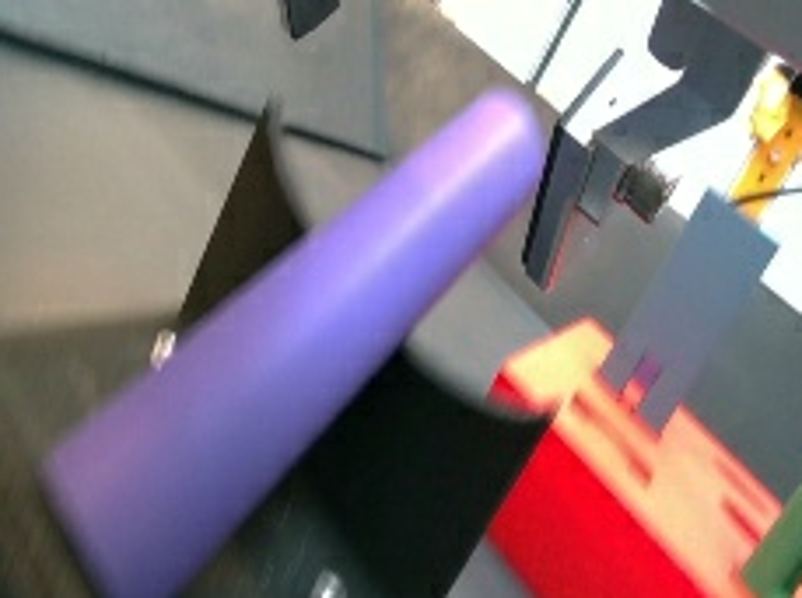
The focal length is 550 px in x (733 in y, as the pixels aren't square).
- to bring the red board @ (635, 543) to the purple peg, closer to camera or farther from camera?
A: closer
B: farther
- A
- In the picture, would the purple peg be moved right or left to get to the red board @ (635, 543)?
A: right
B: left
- A
